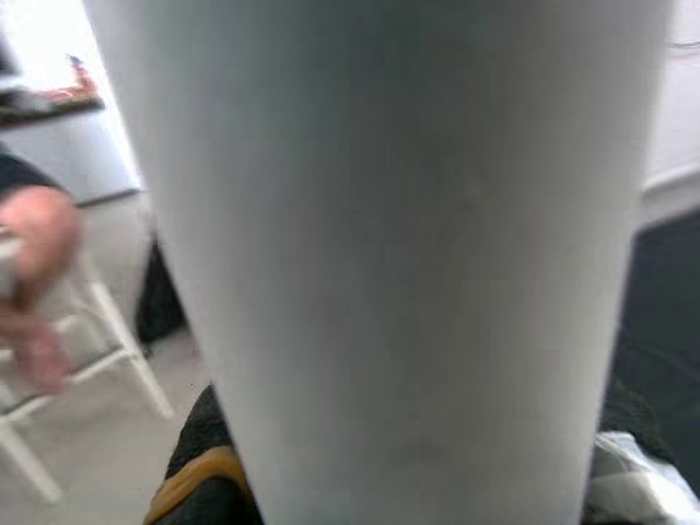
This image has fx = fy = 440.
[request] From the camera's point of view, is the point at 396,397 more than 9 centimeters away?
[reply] No.
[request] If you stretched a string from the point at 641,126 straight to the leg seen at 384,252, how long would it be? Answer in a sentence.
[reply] The real-world distance between the point at 641,126 and the leg seen at 384,252 is approximately 3.4 centimeters.
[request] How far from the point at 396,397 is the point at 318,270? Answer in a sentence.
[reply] As the crow flies, the point at 318,270 to the point at 396,397 is 2.0 centimeters.
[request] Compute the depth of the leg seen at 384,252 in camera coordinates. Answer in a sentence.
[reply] The camera sees the leg seen at 384,252 at a depth of 4.7 centimeters.
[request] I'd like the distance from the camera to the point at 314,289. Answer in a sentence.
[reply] The range from the camera to the point at 314,289 is 4.9 centimeters.
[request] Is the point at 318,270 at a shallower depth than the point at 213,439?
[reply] Yes.
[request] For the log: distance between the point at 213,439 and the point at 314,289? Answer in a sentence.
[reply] The point at 213,439 and the point at 314,289 are 3.6 centimeters apart.
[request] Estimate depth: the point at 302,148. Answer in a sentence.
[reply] In this image, the depth of the point at 302,148 is roughly 4.4 centimeters.
